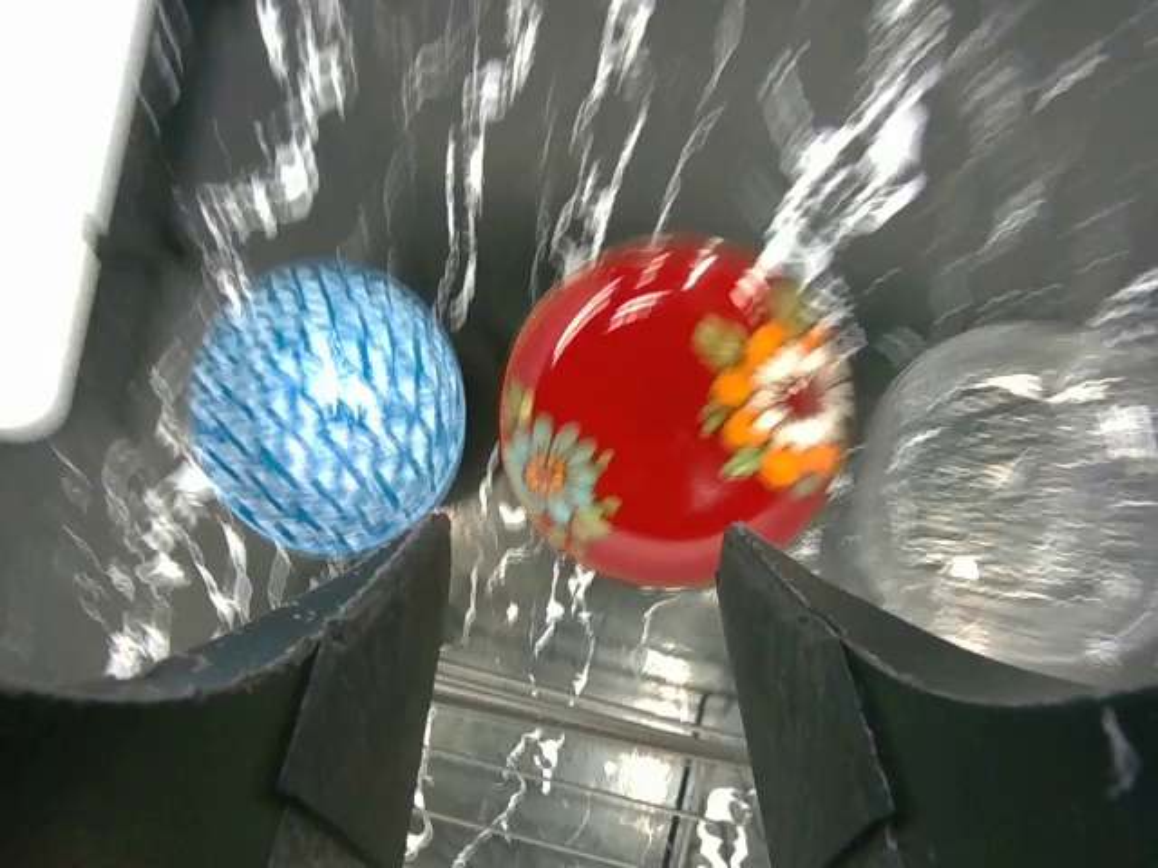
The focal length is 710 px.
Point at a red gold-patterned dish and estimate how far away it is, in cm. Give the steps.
Pixel: (670, 407)
Endpoints: (517, 497), (827, 324)
Apparent size = sqrt((827 - 517)^2 + (497 - 324)^2) = 355 px
Physical size ≈ 16.1 cm
Depth = focal length * physical size / apparent size = 710 * 16.1 / 355 = 32.2 cm
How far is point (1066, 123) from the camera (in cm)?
32.2
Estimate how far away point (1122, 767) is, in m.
0.041
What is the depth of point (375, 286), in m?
0.289
